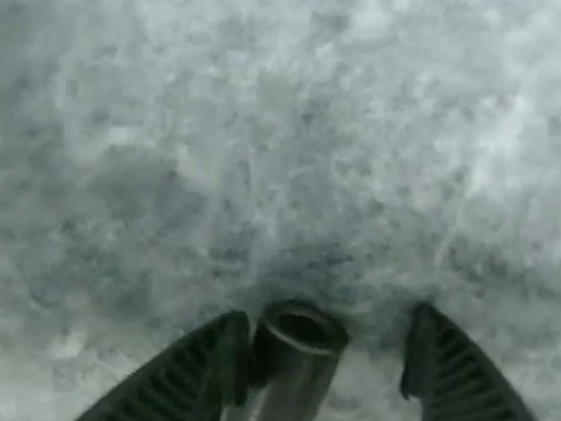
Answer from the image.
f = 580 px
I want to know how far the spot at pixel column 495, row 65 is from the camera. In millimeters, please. 108 mm
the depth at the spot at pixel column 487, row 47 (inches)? 4.2 in
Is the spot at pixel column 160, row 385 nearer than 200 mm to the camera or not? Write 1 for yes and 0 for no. 1
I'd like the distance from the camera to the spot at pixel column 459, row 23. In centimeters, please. 10.7 cm
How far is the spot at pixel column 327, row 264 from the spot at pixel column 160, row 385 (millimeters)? 44 mm
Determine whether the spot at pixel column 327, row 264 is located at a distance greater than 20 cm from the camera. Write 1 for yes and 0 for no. 0
